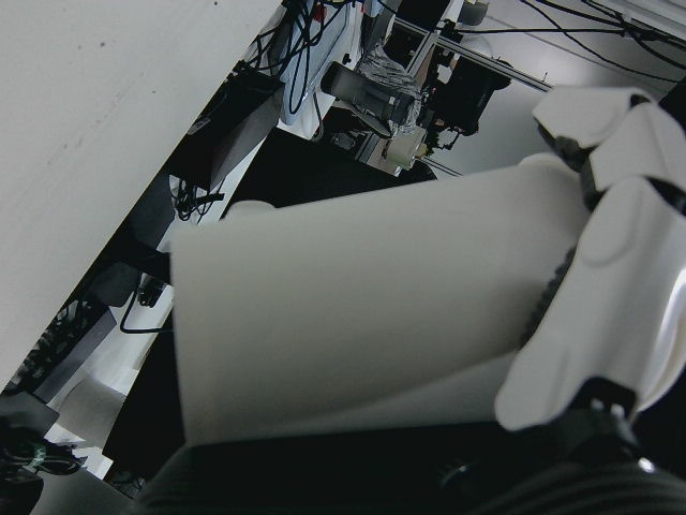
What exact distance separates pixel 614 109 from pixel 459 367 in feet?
0.203

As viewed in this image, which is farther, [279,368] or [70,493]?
[70,493]

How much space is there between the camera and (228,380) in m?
0.110

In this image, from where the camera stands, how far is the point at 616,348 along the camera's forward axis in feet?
0.267

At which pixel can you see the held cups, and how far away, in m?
[354, 323], 0.108 m

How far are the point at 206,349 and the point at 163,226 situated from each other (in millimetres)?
630

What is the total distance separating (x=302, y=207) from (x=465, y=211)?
40 millimetres

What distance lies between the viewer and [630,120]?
9.6cm

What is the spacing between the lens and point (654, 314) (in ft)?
0.267

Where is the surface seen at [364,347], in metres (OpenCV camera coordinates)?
(0.004, 0.019, 0.108)

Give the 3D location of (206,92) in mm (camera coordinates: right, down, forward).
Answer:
(-155, -189, 558)

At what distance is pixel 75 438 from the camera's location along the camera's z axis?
80.4 centimetres

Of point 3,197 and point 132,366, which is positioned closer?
point 3,197

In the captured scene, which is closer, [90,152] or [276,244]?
[276,244]

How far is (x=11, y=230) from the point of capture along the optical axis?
1.246 ft

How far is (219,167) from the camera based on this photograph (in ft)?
2.262

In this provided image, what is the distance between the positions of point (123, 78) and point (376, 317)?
0.404 metres

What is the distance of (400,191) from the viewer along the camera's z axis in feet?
0.411
